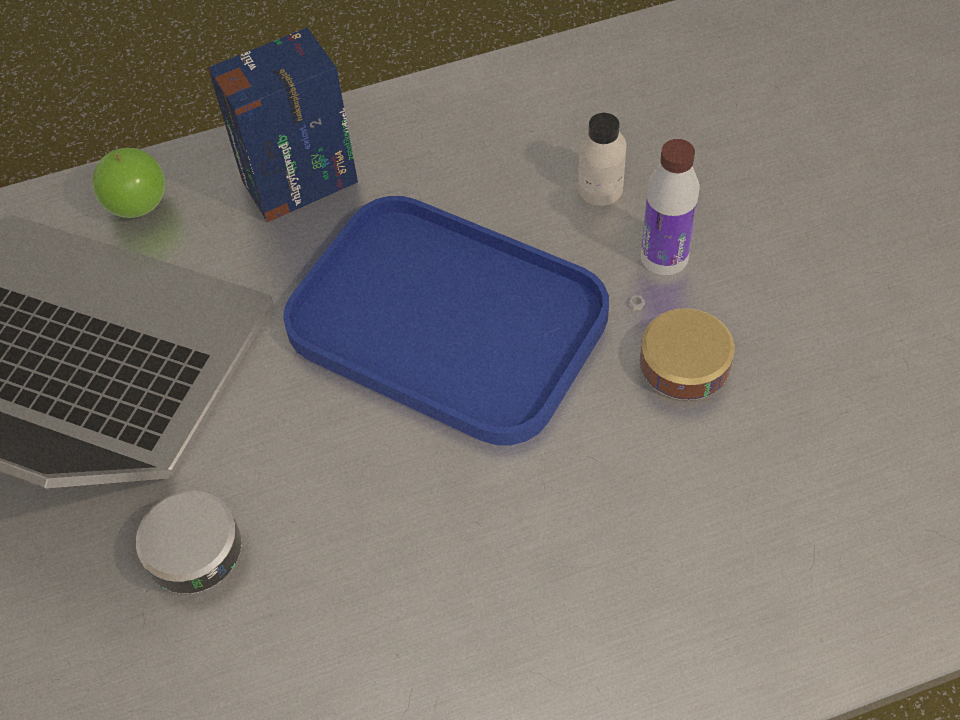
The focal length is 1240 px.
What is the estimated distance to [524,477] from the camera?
3.642 ft

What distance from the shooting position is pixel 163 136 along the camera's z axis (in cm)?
258.5

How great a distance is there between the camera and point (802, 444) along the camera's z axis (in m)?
1.12

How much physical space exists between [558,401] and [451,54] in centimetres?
169.7

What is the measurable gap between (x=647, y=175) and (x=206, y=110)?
1.56m

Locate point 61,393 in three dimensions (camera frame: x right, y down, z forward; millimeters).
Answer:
(-394, 32, 1167)

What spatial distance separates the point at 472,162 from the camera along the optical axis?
4.335 ft

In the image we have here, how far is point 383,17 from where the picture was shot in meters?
2.76

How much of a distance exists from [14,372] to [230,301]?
0.21 metres

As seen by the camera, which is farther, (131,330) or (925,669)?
(131,330)

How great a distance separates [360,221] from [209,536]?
37.6cm

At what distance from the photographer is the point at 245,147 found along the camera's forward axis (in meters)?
1.19

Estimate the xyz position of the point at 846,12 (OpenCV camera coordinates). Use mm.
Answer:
(421, -399, 1424)

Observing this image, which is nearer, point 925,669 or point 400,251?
point 925,669

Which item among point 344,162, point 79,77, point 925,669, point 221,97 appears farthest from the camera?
point 79,77

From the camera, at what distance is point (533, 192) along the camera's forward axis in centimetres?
129.5

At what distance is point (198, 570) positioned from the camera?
1036 mm
